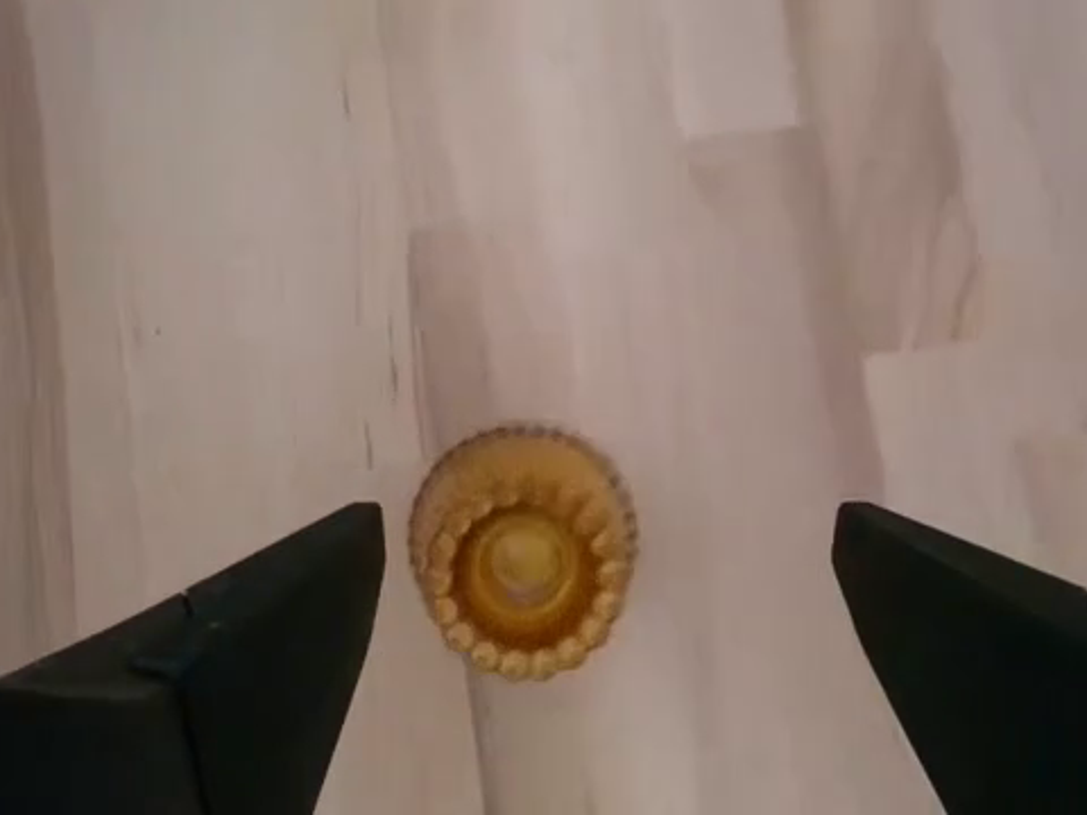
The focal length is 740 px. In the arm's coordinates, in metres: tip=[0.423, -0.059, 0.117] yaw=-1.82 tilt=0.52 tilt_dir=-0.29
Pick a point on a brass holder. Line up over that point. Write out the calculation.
Brass holder: pixel (521, 530)
Spot straight below the gripper: (600, 542)
Offset right in the image ≈ -0.014 m
Offset up in the image ≈ 0.003 m
Image right, in the arm's axes = (cos(yaw), sin(yaw)) = (cos(-1.82), sin(-1.82)) = (-0.247, -0.969)
Image up, in the arm's axes = (-sin(yaw), cos(yaw)) = (0.969, -0.247)
Move = offset right * image right + offset up * image up = -0.014 * (-0.247, -0.969) + 0.003 * (0.969, -0.247) = (0.006, 0.013) m
New position = tip + move = (0.423, -0.059) + (0.006, 0.013) = (0.429, -0.046) m
Distance to move = sqrt(0.006^2 + 0.013^2) = 0.014 m
Lined up already (within 0.02 m)? 0.014 < 0.02, so yes
